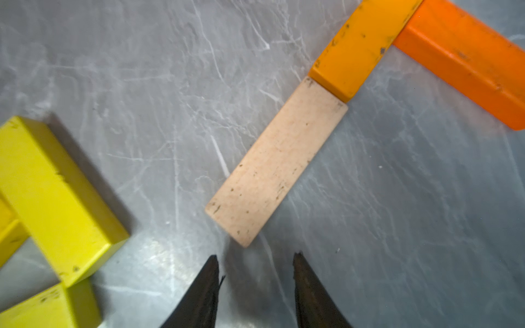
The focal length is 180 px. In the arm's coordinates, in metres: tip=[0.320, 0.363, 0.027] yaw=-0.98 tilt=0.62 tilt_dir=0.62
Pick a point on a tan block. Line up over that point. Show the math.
Tan block: pixel (276, 158)
Spot straight below the gripper: (258, 257)
Gap right in the image ≈ 0.011 m
Gap up in the image ≈ 0.052 m
Image right, in the arm's axes = (cos(yaw), sin(yaw)) = (cos(-0.98), sin(-0.98)) = (0.557, -0.830)
Image up, in the arm's axes = (-sin(yaw), cos(yaw)) = (0.830, 0.557)
Move = gap right × image right + gap up × image up = 0.011 × (0.557, -0.830) + 0.052 × (0.830, 0.557) = (0.049, 0.020) m
Goal = tip + move = (0.320, 0.363) + (0.049, 0.020) = (0.369, 0.383) m
Distance to move = √(0.049² + 0.020²) = 0.053 m
Lined up to begin with (within 0.02 m)? 0.053 ≥ 0.02, so no
